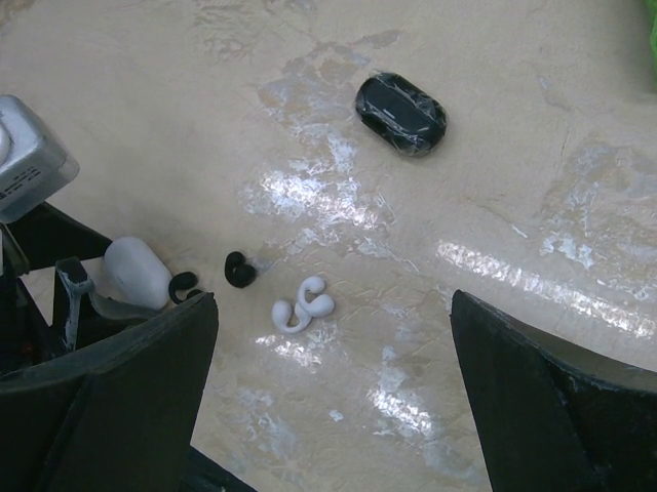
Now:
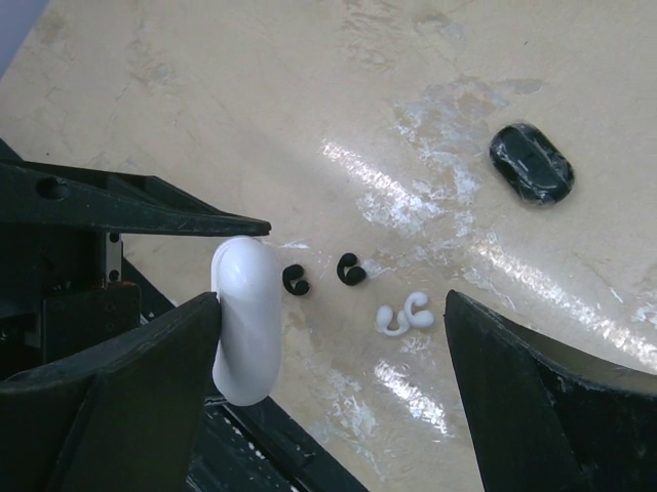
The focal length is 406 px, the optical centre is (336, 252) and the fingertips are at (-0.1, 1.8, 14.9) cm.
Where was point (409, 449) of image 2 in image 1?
[337, 460]
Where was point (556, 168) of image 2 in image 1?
[422, 108]
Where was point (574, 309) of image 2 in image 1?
[479, 256]
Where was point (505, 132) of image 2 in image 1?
[366, 85]
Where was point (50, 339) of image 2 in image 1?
out of view
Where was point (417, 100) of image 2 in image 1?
[279, 78]
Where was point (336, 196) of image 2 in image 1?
[214, 195]
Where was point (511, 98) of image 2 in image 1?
[371, 54]
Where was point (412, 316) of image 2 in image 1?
[307, 304]
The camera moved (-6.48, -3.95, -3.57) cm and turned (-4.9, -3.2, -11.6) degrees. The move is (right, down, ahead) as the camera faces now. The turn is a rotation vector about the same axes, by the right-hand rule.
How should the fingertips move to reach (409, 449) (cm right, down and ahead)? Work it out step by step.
In image 1: (337, 460)
Lens distortion: small
With the camera's turn undone = (337, 460) rotated by (4.9, 3.2, 11.6) degrees = (322, 416)
Shift in x = 322 - 409 = -87 px
Pixels from centre = 322 - 336 = -14 px
Depth = (focal length × move right - pixels from centre × move ahead) / shift = (406 × (-6.48) - (-14) × (-3.57)) / (-87) = (-2630.88 - 49.98) / (-87) = -2680.86 / (-87) = 30.8 cm
Right of the camera ≈ 5.6 cm
Down from the camera ≈ 15.2 cm
From the fingertips = (right, down, depth) - fingertips = (5.6, 15.2, 30.8) - (-0.1, 1.8, 14.9) = (5.7, 13.4, 15.9) cm
Would closing now pinch that exact spot? no
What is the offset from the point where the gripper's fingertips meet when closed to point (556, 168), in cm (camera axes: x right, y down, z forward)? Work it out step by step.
In image 1: (422, 108)
Lens distortion: small
With the camera's turn undone = (422, 108) rotated by (4.9, 3.2, 11.6) degrees = (482, 89)
Shift in y = 89 - 168 = -79 px
Pixels from centre = 89 - 252 = -163 px
Depth = (focal length × move down - pixels from centre × move ahead) / shift = (406 × (-3.95) - (-163) × (-3.57)) / (-79) = (-1603.7 - 581.91) / (-79) = -2185.61 / (-79) = 27.7 cm
Right of the camera ≈ 15.3 cm
Down from the camera ≈ -5.8 cm
From the fingertips = (right, down, depth) - fingertips = (15.3, -5.8, 27.7) - (-0.1, 1.8, 14.9) = (15.4, -7.6, 12.8) cm
Would closing now pinch that exact spot? no
